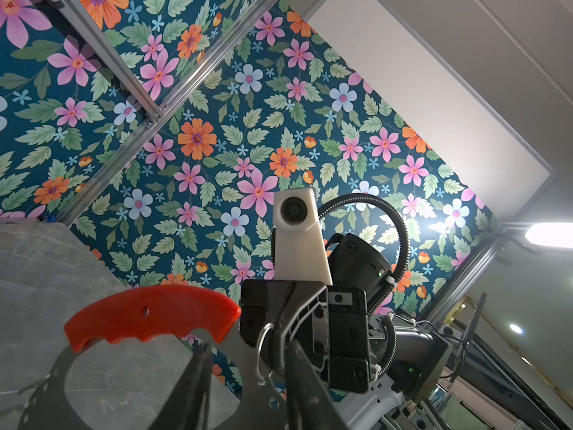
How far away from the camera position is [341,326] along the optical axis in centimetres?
19.4

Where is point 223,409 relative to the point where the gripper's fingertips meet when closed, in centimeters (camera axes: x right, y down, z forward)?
(-0.1, -0.4, -3.1)

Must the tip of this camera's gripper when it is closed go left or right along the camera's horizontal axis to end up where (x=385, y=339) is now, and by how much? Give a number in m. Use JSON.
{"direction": "right", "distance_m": 0.139}

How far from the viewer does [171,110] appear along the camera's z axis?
2.259ft

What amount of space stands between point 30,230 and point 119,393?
0.396 meters

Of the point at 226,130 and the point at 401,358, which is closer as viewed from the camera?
the point at 401,358

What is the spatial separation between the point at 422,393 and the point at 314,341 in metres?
0.395

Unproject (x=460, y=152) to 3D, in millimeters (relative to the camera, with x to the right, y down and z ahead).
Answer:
(560, -191, 894)

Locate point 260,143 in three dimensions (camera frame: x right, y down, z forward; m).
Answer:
(-0.088, -0.210, 0.755)

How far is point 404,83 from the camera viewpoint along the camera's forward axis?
861 millimetres

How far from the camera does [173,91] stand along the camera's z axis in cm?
67.6

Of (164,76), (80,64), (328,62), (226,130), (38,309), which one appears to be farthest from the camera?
(328,62)

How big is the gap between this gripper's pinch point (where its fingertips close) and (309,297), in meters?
0.082

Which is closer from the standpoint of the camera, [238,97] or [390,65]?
[238,97]

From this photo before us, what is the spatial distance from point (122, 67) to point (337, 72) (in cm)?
63.1

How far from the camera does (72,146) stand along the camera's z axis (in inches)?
19.30

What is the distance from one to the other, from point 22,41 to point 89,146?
0.273 m

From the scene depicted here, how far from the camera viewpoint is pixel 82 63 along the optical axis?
39.7 centimetres

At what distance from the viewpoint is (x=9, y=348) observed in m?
0.280

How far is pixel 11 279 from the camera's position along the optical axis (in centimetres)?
35.0

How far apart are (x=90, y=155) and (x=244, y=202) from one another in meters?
0.432

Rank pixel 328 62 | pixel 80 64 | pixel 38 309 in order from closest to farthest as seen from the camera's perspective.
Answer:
pixel 38 309, pixel 80 64, pixel 328 62

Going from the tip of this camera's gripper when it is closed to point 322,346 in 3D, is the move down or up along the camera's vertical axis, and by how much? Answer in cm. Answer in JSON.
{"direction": "down", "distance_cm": 3.5}

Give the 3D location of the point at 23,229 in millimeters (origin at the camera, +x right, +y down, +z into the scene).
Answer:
(-581, 29, 447)

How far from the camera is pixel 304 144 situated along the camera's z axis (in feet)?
2.570

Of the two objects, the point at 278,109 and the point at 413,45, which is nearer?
the point at 278,109

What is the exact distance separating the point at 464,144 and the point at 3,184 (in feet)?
4.116
